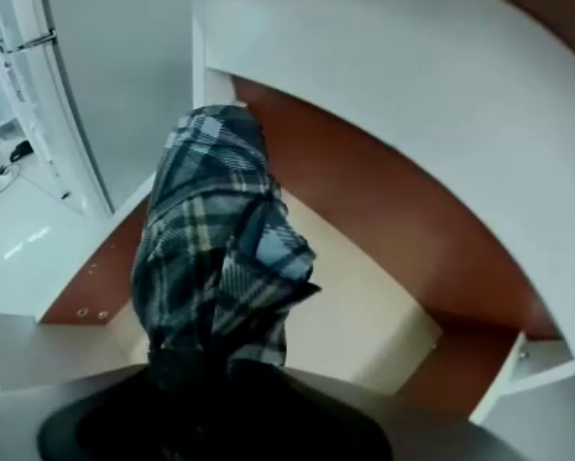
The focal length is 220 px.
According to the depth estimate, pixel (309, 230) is 254 mm from the camera.
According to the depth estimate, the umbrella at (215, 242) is 99 mm from the camera.
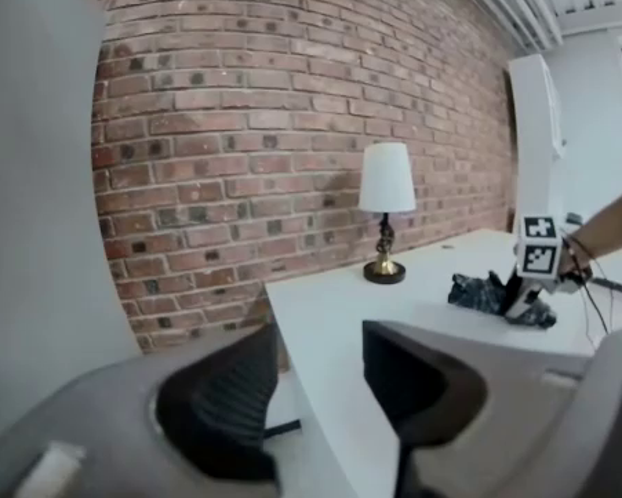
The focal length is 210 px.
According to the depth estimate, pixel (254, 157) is 492 mm from the camera.
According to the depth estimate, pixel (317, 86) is 488 mm from the camera.
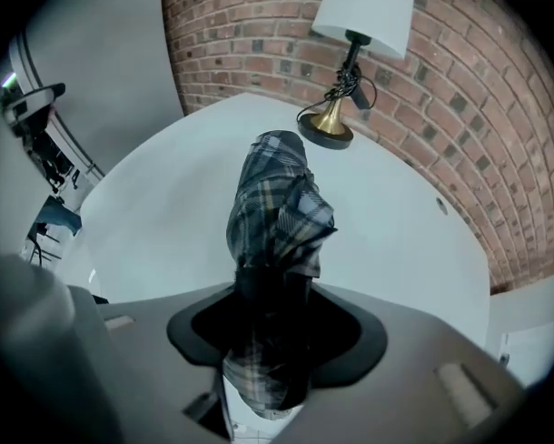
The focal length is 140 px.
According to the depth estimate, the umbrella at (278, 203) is 92 mm from the camera.
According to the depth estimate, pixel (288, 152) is 101 mm from the camera.
